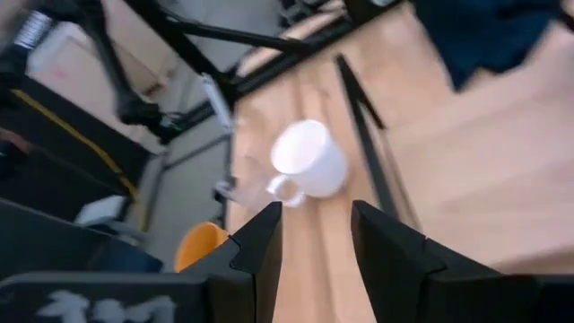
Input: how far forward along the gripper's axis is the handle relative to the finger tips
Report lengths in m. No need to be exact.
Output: 0.29
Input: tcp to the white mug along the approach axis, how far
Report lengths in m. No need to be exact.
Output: 0.26
